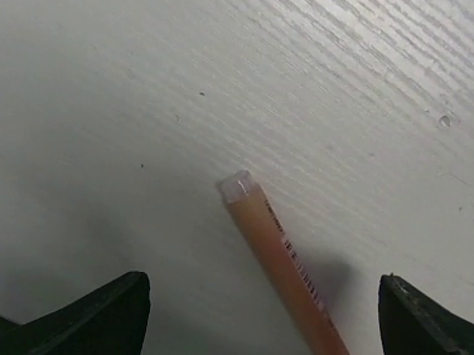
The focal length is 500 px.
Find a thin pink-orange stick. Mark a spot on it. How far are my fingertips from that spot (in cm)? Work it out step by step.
Where the fingertips would meet: pixel (261, 284), depth ≈ 14.9 cm
Thin pink-orange stick: pixel (279, 256), depth ≈ 15.7 cm
Ahead = object depth − fingertip depth = 15.7 − 14.9 = 0.8 cm
Right of the fingertips ≈ 0.5 cm
Down from the fingertips ≈ -0.8 cm
Straight-line distance = √(ahead² + right² + down²) = √(0.8² + 0.5² + (-0.8)²) = 1.2 cm
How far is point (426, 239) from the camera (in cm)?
16.9
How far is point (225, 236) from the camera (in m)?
0.162
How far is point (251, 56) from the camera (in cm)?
14.7
